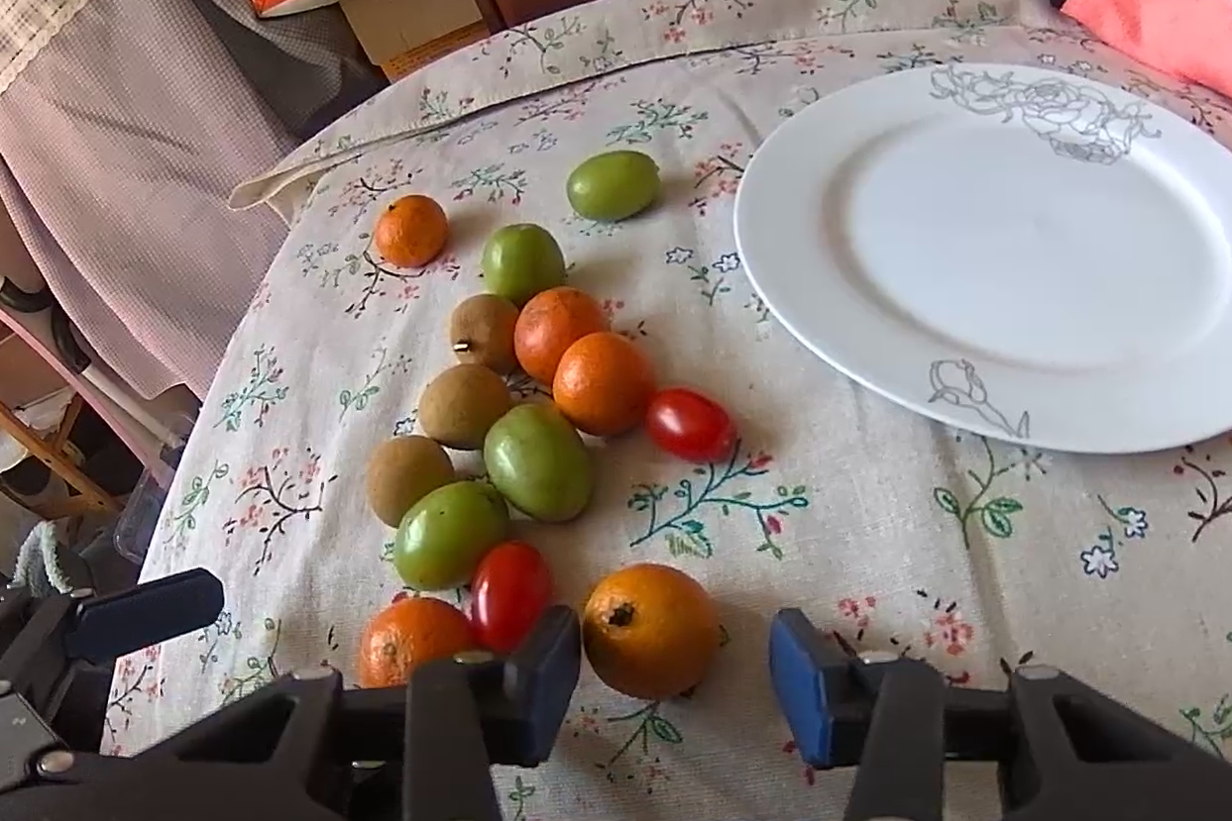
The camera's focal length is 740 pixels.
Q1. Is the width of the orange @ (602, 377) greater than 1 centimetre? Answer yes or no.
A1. Yes.

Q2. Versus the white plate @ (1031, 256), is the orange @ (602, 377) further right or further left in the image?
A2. Left.

